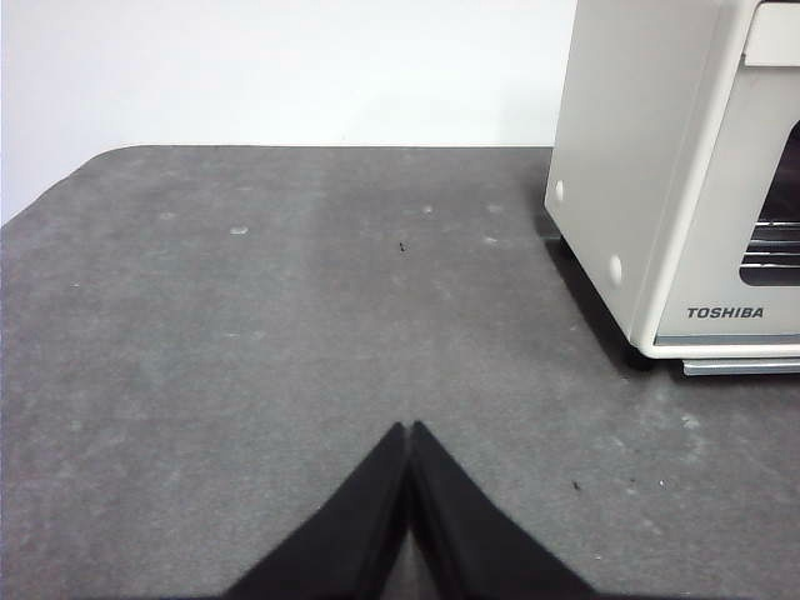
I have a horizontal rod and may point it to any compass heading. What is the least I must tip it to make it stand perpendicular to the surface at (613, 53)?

0 deg.

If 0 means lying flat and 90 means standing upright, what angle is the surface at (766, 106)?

89 deg.

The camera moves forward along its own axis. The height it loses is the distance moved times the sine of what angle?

32 deg.

